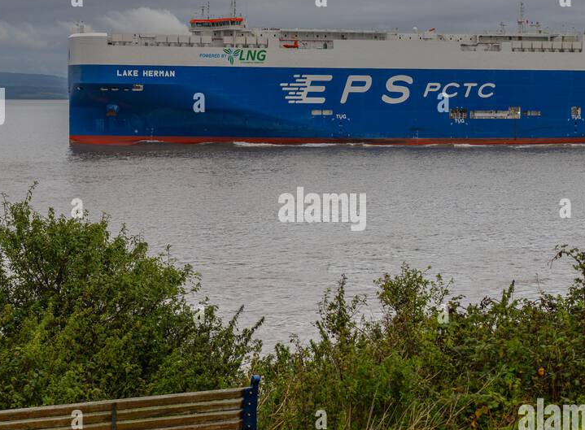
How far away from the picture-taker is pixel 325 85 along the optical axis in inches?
2508

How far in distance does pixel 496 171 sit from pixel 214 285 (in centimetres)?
3343

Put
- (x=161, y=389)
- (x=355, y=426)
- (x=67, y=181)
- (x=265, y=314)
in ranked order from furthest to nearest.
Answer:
(x=67, y=181), (x=265, y=314), (x=161, y=389), (x=355, y=426)

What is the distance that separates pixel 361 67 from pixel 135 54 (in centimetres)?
1420

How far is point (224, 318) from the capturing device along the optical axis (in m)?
19.2

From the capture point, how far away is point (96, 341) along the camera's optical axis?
1116 centimetres

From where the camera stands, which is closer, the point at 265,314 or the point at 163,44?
the point at 265,314

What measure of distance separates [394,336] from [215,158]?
167 ft

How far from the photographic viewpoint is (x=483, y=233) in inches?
1287

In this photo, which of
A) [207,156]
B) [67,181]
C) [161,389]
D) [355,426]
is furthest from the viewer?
[207,156]

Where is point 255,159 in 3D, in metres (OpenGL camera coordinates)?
(-2.22, 3.29, -59.54)

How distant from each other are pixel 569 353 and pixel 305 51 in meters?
55.5

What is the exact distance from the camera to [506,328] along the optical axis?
355 inches

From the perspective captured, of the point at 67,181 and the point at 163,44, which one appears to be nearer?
the point at 67,181

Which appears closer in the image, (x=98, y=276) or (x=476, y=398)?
(x=476, y=398)

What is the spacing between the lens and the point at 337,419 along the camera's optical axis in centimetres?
811

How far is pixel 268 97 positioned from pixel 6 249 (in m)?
51.7

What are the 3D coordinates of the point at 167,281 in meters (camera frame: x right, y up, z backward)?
(-1.49, -0.80, -11.91)

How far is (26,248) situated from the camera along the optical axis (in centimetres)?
1194

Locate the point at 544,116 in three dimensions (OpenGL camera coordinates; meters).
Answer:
(17.09, 6.67, -67.21)

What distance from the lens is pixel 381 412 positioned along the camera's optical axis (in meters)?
8.17

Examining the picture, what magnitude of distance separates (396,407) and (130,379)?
3936mm

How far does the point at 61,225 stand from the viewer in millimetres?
11981
